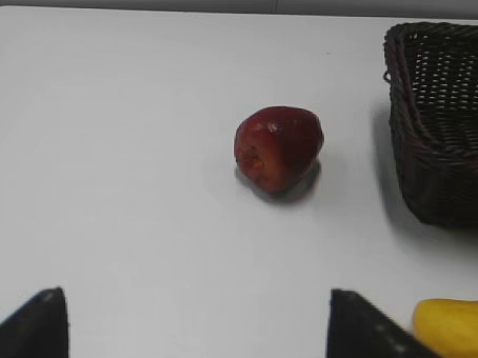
distance left right from fingers to the mango at (476, 335)?
[A] right 17.6 centimeters
[B] left 17.6 centimeters
A
In gripper-forward terms, how far away is the mango at (476, 335) from the tips?
[A] 3.5 centimeters
[B] 5.9 centimeters
[C] 16.8 centimeters
[D] 9.9 centimeters
C
In the tool frame, where vertically is the mango at (476, 335) compared with the gripper's line of pointing?
[A] down 12.8 centimeters
[B] up 12.8 centimeters
A
